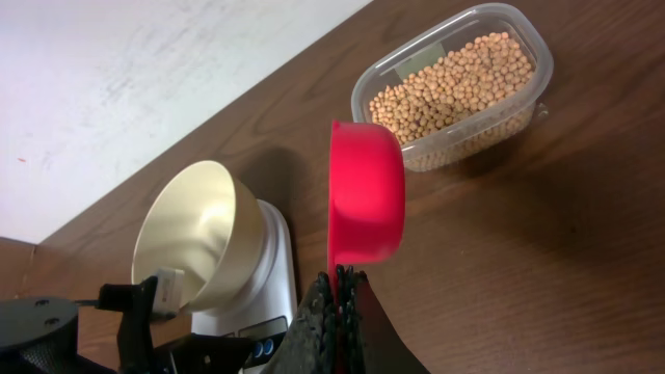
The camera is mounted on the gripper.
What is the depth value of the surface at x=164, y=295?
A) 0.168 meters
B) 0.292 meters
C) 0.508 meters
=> B) 0.292 meters
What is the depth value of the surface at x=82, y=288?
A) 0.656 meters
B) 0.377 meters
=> A) 0.656 meters
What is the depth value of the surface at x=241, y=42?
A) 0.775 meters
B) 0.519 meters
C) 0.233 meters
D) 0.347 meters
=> B) 0.519 meters
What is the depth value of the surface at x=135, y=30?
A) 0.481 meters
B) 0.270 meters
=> A) 0.481 meters
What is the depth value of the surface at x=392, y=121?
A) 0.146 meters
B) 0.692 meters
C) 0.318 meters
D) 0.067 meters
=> C) 0.318 meters
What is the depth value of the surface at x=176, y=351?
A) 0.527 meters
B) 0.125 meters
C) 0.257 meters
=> C) 0.257 meters
